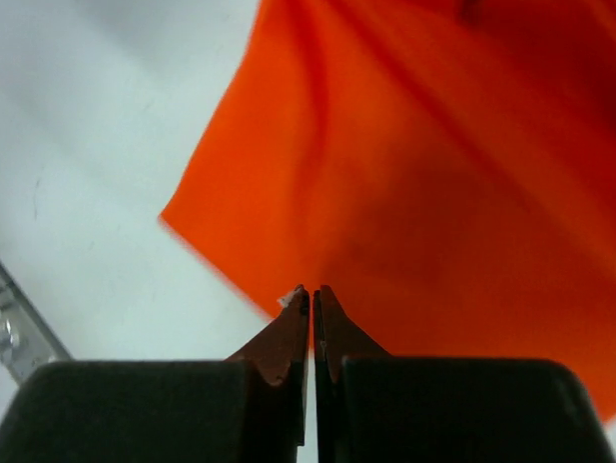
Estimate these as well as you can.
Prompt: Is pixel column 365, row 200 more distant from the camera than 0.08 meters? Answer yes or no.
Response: yes

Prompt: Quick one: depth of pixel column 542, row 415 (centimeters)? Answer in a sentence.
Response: Relative to the camera, pixel column 542, row 415 sits at a depth of 3.2 centimeters.

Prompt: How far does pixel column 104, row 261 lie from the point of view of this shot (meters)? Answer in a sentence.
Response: The camera sees pixel column 104, row 261 at a depth of 0.331 meters.

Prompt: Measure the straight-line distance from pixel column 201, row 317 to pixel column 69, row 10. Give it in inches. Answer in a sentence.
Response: The segment joining pixel column 201, row 317 and pixel column 69, row 10 has a length of 9.5 inches.

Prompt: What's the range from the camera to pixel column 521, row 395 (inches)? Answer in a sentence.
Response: Along the camera's viewing axis, pixel column 521, row 395 is 1.3 inches out.

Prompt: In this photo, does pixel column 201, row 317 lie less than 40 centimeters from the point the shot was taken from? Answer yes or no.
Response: yes

